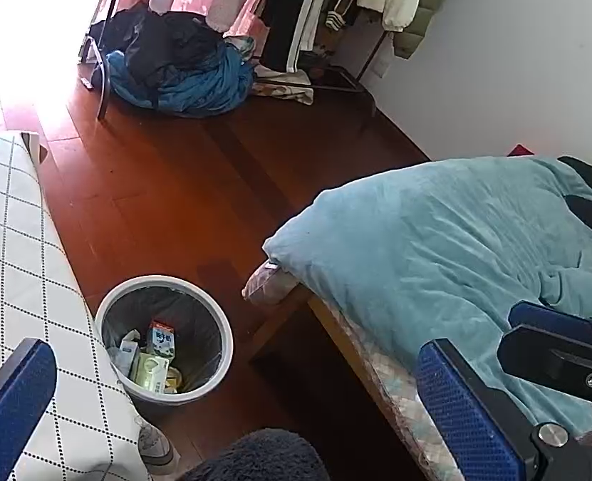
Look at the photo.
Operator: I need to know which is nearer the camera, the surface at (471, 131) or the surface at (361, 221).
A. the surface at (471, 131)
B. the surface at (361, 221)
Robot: B.
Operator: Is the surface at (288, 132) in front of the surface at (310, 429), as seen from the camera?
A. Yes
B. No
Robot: B.
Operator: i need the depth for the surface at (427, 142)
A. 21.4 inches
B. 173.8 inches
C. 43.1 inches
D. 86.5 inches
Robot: D.
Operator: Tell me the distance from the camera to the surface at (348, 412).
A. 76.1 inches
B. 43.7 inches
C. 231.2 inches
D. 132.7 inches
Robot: B.
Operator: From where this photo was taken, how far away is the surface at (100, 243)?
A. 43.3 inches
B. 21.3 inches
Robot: A.
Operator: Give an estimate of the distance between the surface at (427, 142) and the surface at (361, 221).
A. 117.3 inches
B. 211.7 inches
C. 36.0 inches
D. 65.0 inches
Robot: D.
